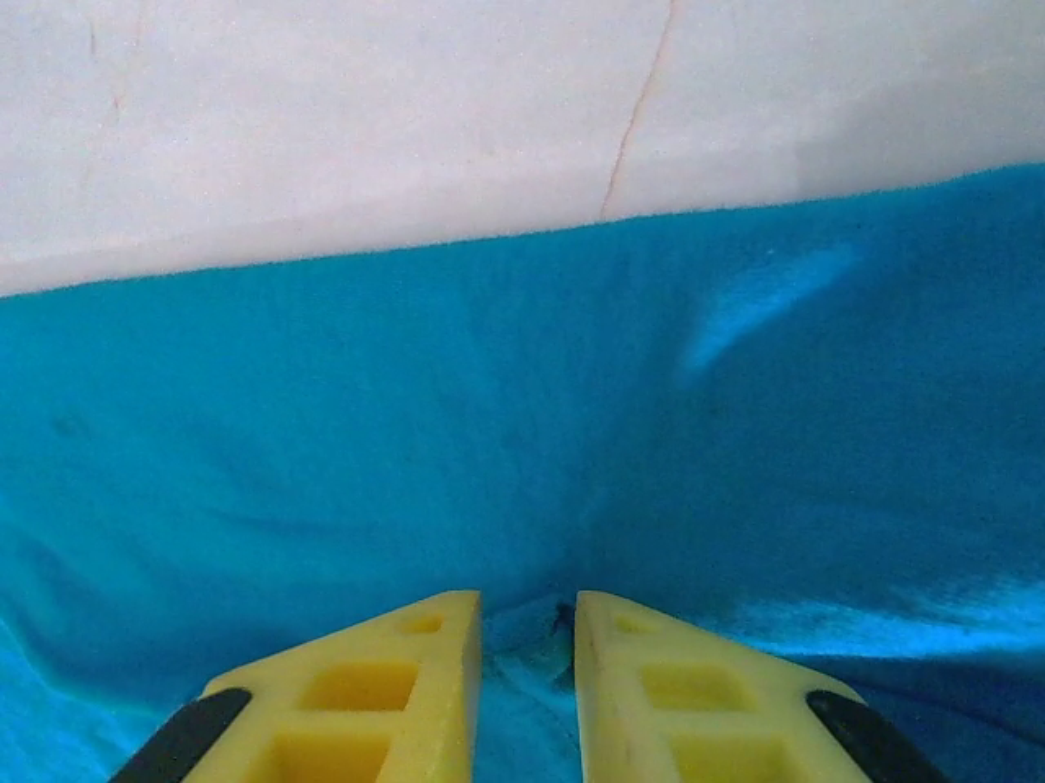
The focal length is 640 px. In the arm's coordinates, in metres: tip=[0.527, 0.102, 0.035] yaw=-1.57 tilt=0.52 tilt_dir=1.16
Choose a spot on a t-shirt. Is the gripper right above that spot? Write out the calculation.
T-shirt: at (490, 408)
Where the gripper would land: (563, 581)
Error right in the picture ≈ -0.013 m
Error up in the picture ≈ 0.028 m
Picture right, in the arm's axes = (cos(yaw), sin(yaw)) = (cos(-1.57), sin(-1.57)) = (0.001, -1.000)
Picture up, in the arm's axes = (-sin(yaw), cos(yaw)) = (1.000, 0.001)
Move = error right × picture right + error up × picture up = -0.013 × (0.001, -1.000) + 0.028 × (1.000, 0.001) = (0.028, 0.013) m
Target = tip + move = (0.527, 0.102) + (0.028, 0.013) = (0.555, 0.115) m
Distance to move = √(0.028² + 0.013²) = 0.031 m
Lined up (within 0.02 m)? 0.031 ≥ 0.02, so no
